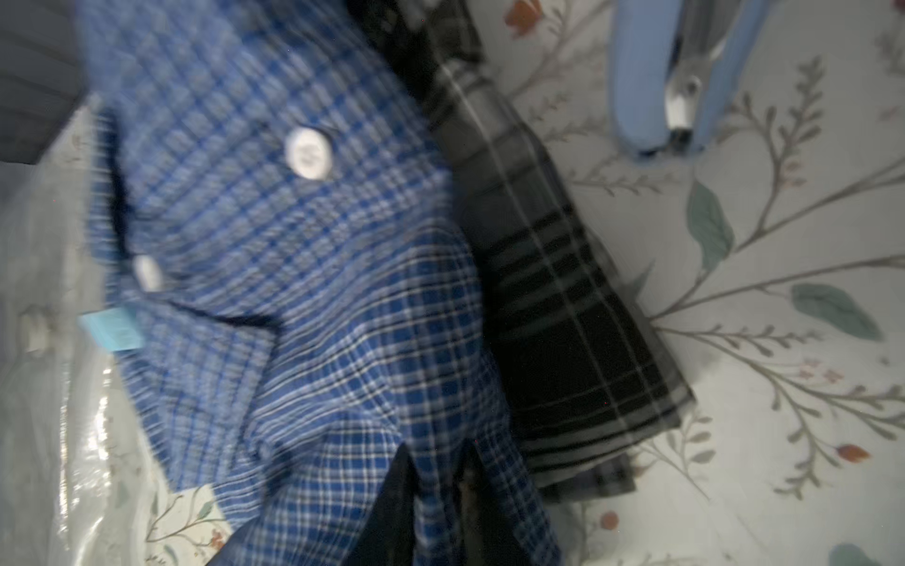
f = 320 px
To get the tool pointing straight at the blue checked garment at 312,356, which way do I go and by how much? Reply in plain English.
Slide 1.8 inches left and 0.6 inches up.
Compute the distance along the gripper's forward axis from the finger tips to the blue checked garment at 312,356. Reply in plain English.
1.0 inches from the fingertips.
